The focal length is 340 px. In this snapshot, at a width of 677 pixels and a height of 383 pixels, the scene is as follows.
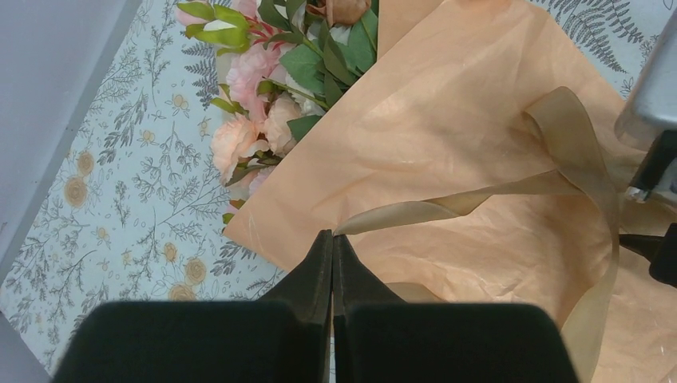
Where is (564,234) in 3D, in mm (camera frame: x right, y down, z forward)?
(147, 26, 224)

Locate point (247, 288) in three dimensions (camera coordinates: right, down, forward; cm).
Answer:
(-9.4, 9.5, 35.0)

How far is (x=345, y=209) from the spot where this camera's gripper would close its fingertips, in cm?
8.8

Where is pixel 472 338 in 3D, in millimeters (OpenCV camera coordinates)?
(12, 13, 31)

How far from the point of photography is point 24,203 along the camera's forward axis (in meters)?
0.454

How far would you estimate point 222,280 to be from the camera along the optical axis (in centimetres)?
35.9

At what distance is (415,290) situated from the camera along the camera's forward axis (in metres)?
0.240

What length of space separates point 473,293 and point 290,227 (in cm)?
13.3

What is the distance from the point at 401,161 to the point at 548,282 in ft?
0.404

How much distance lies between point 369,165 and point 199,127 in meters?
0.218

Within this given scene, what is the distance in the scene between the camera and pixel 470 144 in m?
0.228

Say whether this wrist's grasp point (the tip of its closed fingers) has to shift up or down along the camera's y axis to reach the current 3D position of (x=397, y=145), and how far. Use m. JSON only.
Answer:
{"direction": "up", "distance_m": 0.051}

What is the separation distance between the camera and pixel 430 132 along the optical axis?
225mm

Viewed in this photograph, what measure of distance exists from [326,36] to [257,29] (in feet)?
0.174

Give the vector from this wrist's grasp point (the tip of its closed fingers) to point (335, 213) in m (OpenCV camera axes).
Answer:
(-0.001, -0.006, 0.088)

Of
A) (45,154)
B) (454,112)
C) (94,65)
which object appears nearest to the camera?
(454,112)

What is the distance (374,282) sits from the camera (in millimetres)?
90

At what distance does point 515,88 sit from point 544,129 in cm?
3.1

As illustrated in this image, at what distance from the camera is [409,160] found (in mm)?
227

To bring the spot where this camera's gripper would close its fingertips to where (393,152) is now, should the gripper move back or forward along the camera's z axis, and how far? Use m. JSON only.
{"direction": "forward", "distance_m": 0.076}

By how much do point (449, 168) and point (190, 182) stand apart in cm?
26.9

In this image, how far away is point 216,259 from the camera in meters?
0.360

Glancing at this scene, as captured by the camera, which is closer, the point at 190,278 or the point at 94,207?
the point at 190,278

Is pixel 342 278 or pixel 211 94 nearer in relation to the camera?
pixel 342 278

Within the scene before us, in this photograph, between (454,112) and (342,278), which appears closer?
(342,278)

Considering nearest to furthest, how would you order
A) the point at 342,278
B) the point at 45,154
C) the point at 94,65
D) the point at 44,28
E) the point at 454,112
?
the point at 342,278
the point at 454,112
the point at 44,28
the point at 94,65
the point at 45,154

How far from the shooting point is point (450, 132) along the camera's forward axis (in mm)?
226
